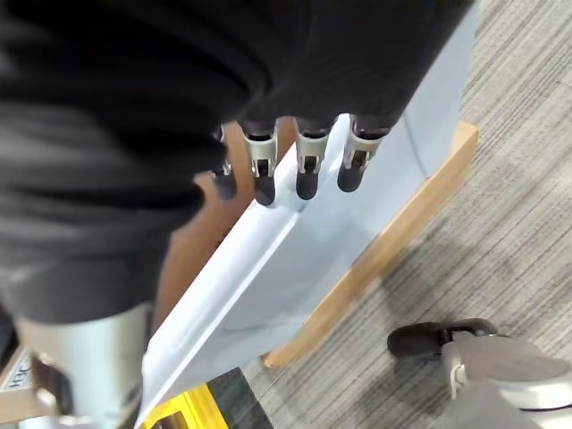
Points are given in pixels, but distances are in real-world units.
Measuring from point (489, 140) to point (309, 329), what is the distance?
1.637ft

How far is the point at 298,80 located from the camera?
75mm

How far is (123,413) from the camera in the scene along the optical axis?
96 millimetres

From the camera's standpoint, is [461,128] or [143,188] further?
[461,128]

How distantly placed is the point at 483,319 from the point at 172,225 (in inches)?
23.74

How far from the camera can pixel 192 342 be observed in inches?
9.04

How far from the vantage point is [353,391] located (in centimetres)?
59.9

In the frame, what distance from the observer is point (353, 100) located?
88mm

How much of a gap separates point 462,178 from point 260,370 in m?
0.616

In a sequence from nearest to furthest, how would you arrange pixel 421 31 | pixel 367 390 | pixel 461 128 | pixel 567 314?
pixel 421 31, pixel 461 128, pixel 567 314, pixel 367 390

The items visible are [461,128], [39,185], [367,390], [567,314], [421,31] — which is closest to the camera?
[39,185]

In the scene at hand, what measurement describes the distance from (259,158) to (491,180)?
57.7 cm

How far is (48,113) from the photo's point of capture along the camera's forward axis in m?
0.044

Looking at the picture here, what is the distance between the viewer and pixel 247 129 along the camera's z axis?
12.5 cm

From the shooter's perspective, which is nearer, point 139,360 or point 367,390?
point 139,360

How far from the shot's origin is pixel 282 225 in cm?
21.4

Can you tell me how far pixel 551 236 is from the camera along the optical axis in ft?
1.596

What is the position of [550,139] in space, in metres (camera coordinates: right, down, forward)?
(0.498, -0.158, 0.502)

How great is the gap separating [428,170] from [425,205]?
0.385 feet

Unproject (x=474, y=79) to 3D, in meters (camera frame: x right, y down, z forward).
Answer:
(0.407, -0.300, 0.571)

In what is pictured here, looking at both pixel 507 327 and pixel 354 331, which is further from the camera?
pixel 354 331

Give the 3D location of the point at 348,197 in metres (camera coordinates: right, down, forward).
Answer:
(0.072, -0.029, 0.269)

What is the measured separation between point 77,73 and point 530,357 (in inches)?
17.21
